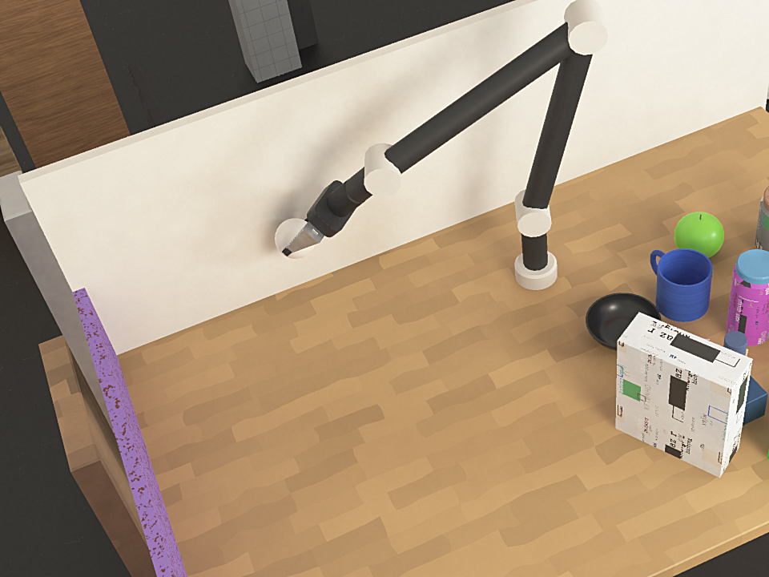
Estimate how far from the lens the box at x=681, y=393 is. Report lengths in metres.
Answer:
1.51
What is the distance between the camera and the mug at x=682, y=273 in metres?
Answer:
1.83
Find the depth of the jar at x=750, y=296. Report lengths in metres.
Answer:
1.66
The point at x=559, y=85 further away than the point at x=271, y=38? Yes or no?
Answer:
No.
